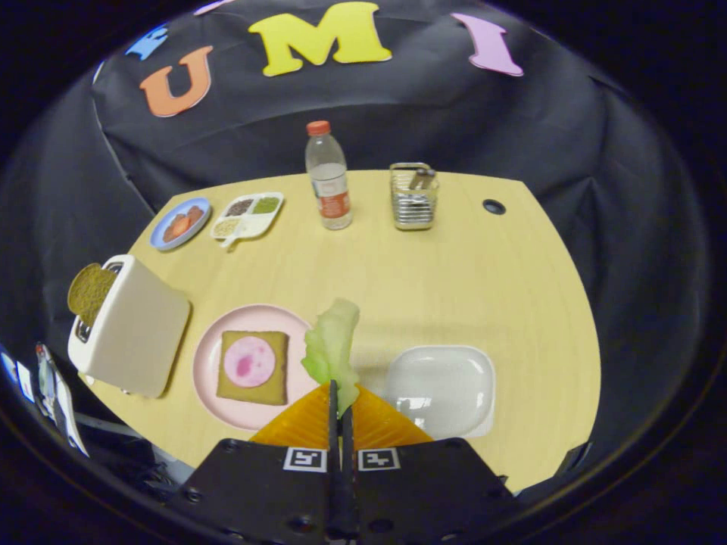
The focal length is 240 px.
| viewer distance to the spot at 263,311 | 329 mm |
| proximity winner the spot at 331,301 vs the spot at 339,227 | the spot at 331,301 |
| the spot at 461,297 range from camera | 347 mm |
| lens-to-spot at 161,229 distance | 507 mm |
| camera range to the spot at 263,196 | 538 mm |
| the spot at 161,229 distance from the spot at 530,327 | 887 mm |
